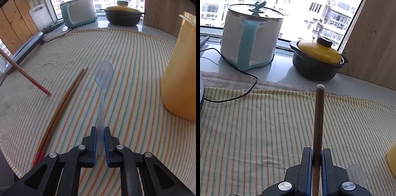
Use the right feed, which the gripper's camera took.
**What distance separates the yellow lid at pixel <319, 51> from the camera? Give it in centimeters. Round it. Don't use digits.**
forty-seven centimetres

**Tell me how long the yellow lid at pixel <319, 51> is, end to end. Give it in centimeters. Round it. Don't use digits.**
thirteen centimetres

